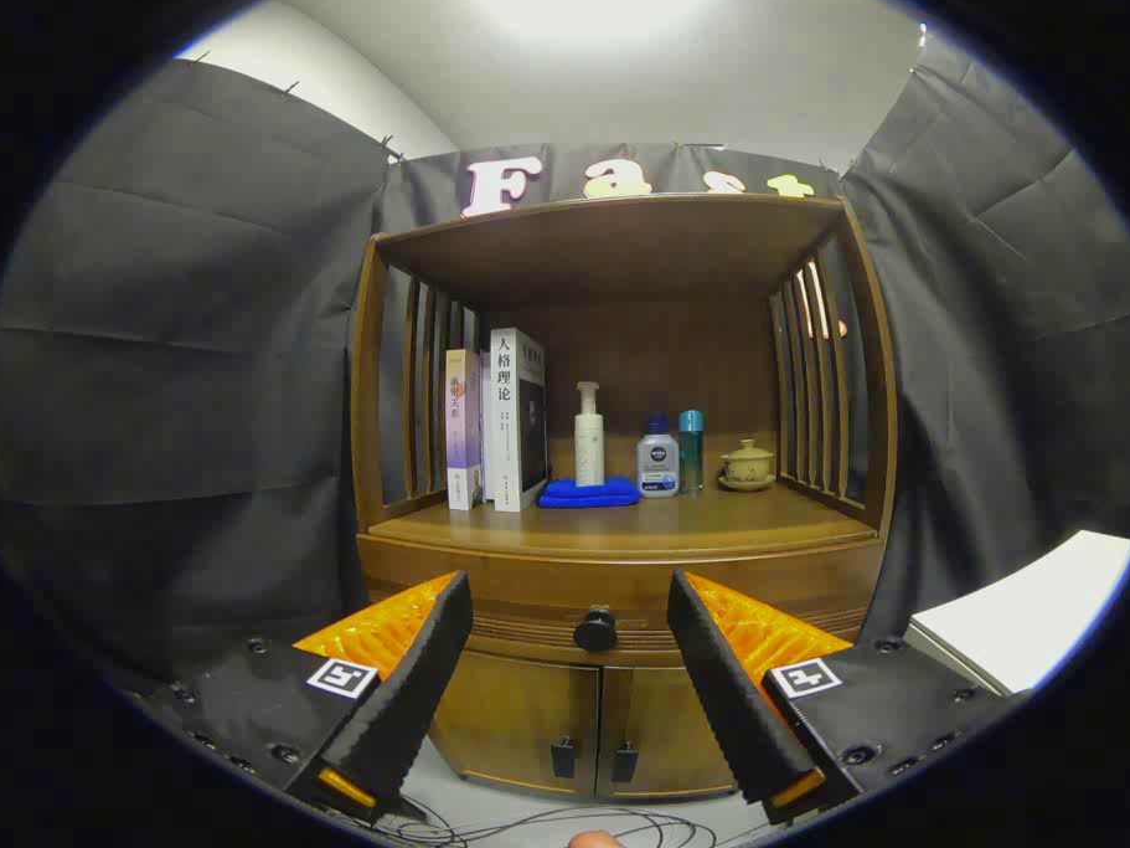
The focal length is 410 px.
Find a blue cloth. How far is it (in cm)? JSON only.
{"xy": [615, 492], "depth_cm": 53.4}
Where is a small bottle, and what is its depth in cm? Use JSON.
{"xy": [694, 415], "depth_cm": 57.7}
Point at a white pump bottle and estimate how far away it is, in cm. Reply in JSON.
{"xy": [588, 421], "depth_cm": 59.5}
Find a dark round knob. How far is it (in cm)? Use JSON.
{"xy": [594, 632], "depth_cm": 28.9}
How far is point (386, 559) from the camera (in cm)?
36.6
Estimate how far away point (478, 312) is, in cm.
72.3
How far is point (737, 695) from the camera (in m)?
0.07
